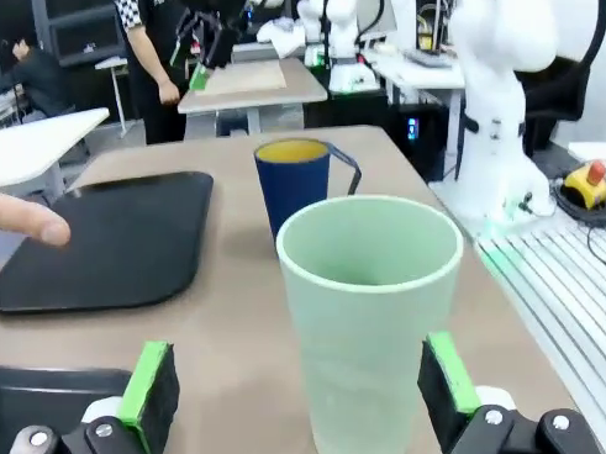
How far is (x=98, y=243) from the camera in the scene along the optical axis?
54.2 cm

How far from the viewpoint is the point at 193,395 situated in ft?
1.068

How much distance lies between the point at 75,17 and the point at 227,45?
4620 mm

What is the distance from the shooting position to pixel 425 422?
11.54 inches

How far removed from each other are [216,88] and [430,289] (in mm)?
1932

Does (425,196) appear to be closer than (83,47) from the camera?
Yes

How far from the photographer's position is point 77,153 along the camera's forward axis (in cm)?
383.8

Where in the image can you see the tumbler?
(372, 316)

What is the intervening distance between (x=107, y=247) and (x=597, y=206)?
0.925 metres

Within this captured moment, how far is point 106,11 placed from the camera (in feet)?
13.250

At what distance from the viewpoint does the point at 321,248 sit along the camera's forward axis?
0.808ft

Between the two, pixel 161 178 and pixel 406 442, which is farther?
pixel 161 178

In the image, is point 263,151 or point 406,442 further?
point 263,151

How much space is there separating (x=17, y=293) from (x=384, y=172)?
54.8cm

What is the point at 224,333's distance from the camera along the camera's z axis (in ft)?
1.275

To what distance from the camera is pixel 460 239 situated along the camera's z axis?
19.9 cm

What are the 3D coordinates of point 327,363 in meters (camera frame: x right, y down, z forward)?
(0.012, 0.064, 0.203)

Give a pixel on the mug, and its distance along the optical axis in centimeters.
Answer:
[295, 183], 43.0 centimeters

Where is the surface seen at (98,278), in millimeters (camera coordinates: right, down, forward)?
(-232, 58, 469)
